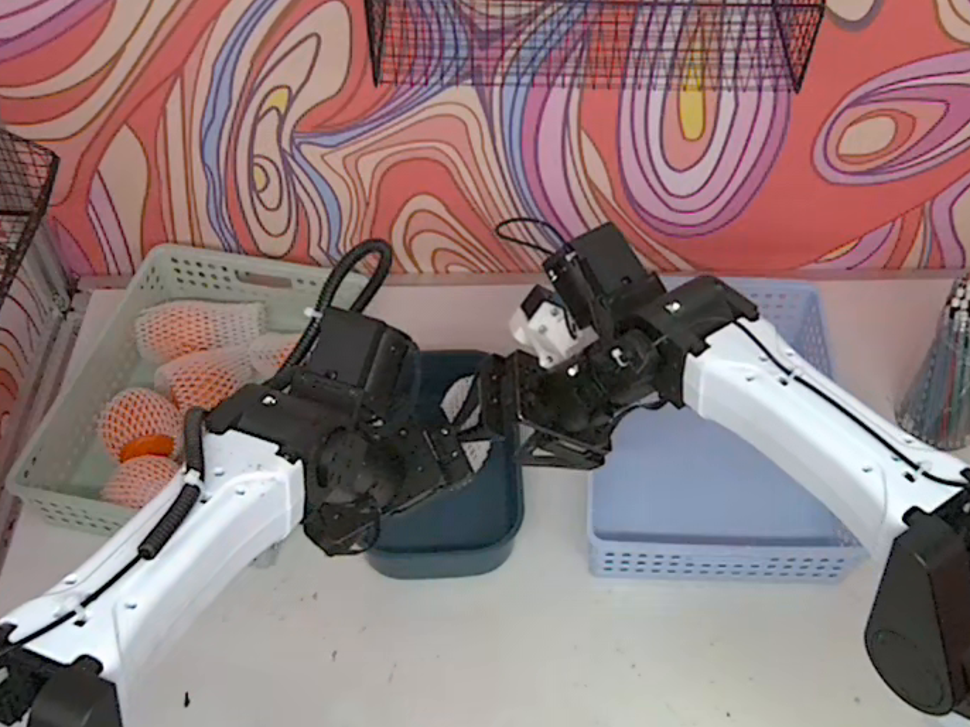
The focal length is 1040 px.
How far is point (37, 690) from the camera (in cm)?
46.7
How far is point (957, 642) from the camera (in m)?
0.555
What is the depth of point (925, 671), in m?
0.569
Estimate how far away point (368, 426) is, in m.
0.733
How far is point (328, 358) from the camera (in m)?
0.699
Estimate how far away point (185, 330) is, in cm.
109.0
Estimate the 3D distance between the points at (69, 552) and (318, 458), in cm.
50.6
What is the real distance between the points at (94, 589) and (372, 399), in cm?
24.7
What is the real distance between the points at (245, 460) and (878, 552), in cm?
35.9
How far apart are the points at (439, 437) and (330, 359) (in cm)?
13.8
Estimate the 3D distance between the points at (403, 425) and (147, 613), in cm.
33.1
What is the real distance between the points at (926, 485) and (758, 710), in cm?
40.1
